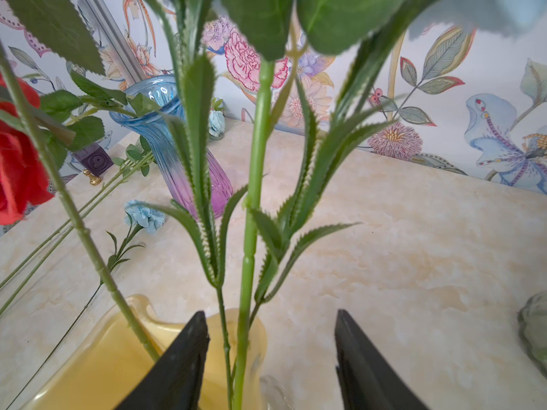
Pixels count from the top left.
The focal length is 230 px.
To line the gripper up with the yellow vase at (110, 362), it needs to move 9 cm to the left.
On the wrist cam picture, the thin green stem at (262, 108) is away from where the fingers aim, vertically, by 8 cm up.
In the gripper's own frame, the yellow vase at (110, 362)'s up/down displacement from the approach line is 4 cm down.
